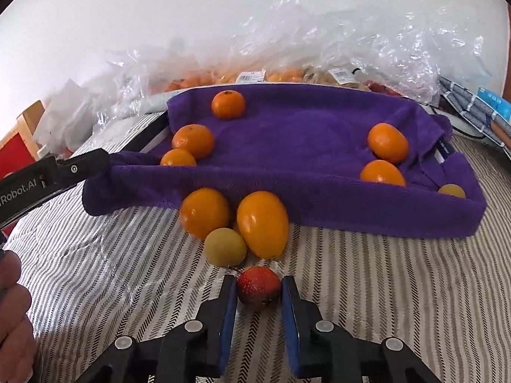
Tell me whether the purple towel-lined tray @ (296,144) has to head closer to the camera or farther from the camera to reach the small red fruit @ (259,285). Closer.
Measured from the camera, is the small yellow fruit @ (224,245) closer or farther than the purple towel-lined tray @ (296,144)? Closer.
To get the small red fruit @ (259,285) to the purple towel-lined tray @ (296,144), which way does it have to go in the frame: down or up? Up.
Is the small yellow fruit @ (224,245) broader than 0.05 metres? No.
To land on the small yellow fruit @ (224,245), should the purple towel-lined tray @ (296,144) move up or down on screen? Down.
